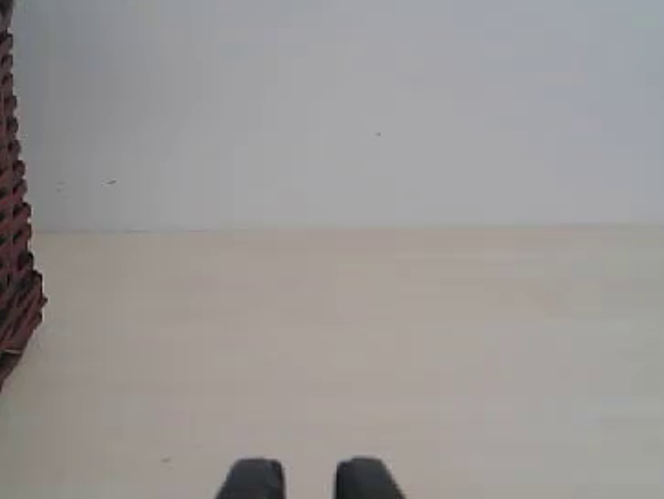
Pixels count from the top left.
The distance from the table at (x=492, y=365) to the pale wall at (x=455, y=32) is 26.1 cm.
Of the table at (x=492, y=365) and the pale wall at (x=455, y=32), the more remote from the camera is the pale wall.
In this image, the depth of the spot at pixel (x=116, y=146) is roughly 70.7 cm.
